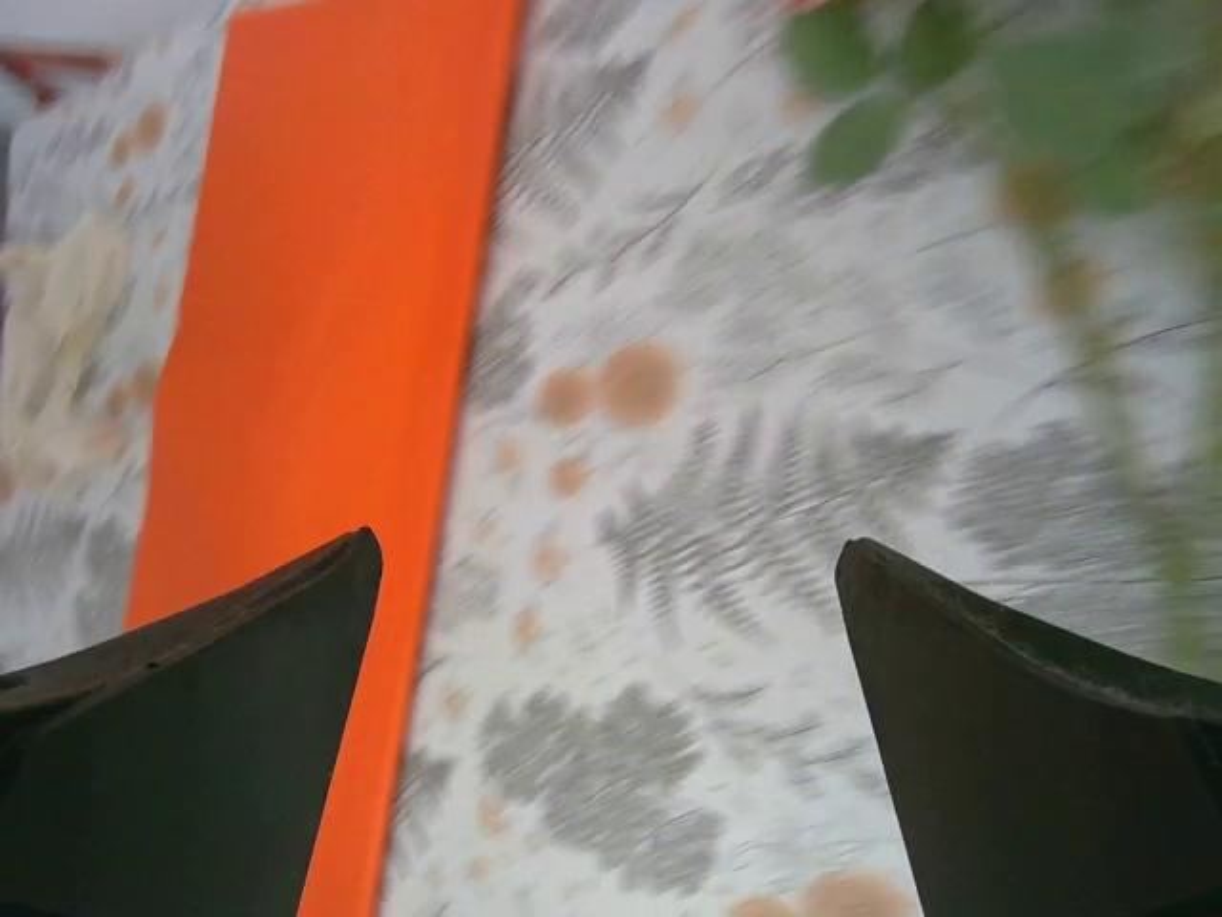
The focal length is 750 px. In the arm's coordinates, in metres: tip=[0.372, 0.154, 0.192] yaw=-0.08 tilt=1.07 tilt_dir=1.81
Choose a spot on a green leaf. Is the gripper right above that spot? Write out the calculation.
Green leaf: pixel (854, 144)
Going straight down, the gripper lands at: (831, 550)
Error right in the image ≈ 0.016 m
Error up in the image ≈ 0.167 m
Image right, in the arm's axes = (cos(yaw), sin(yaw)) = (cos(-0.08), sin(-0.08)) = (0.997, -0.080)
Image up, in the arm's axes = (-sin(yaw), cos(yaw)) = (0.080, 0.997)
Move = error right · image right + error up · image up = 0.016 · (0.997, -0.080) + 0.167 · (0.080, 0.997) = (0.029, 0.165) m
Target = tip + move = (0.372, 0.154) + (0.029, 0.165) = (0.401, 0.319) m
Distance to move = √(0.029² + 0.165²) = 0.168 m
Lined up (within 0.02 m)? 0.168 ≥ 0.02, so no
